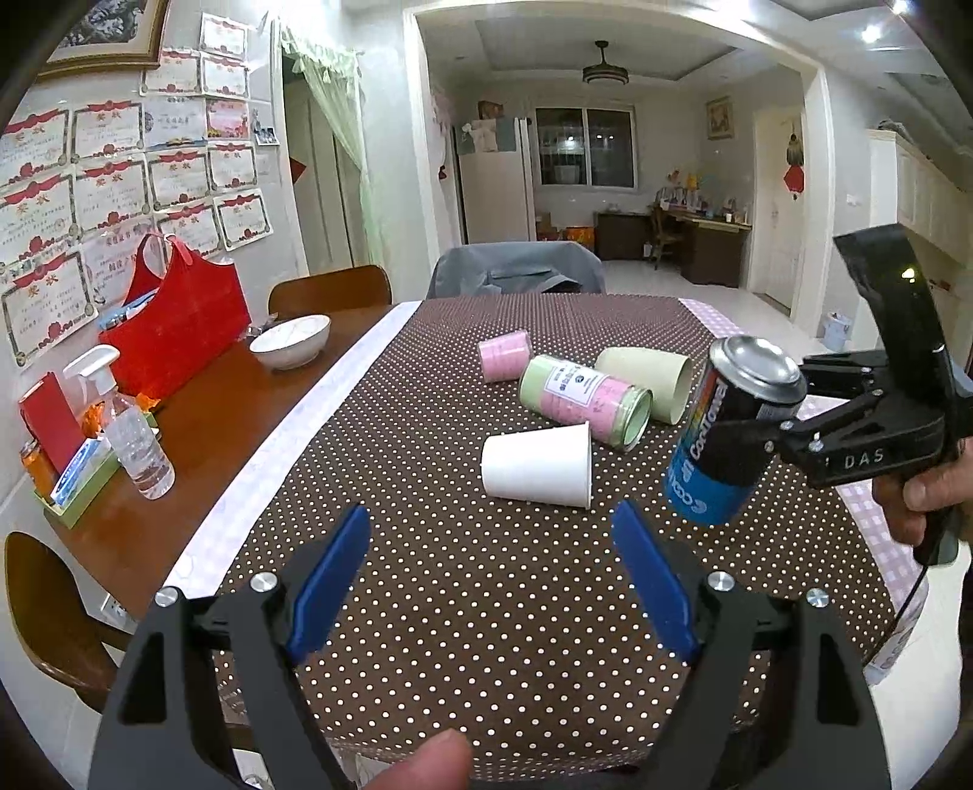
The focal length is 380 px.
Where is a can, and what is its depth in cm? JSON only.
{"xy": [708, 480], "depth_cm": 19.2}
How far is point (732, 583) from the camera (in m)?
0.07
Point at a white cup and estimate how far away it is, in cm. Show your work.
Position in the image: (539, 465)
Edges: (481, 468), (591, 466)
Size in the image = sqrt((591 - 481)**2 + (468 - 466)**2) = 110 px
Real size ~ 8.8 cm
Depth = focal length * real size / size in the image = 380 * 8.8 / 110 = 30.4 cm
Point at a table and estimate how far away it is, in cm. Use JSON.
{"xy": [487, 608], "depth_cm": 23.2}
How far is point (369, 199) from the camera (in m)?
1.98
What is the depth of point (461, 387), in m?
0.49
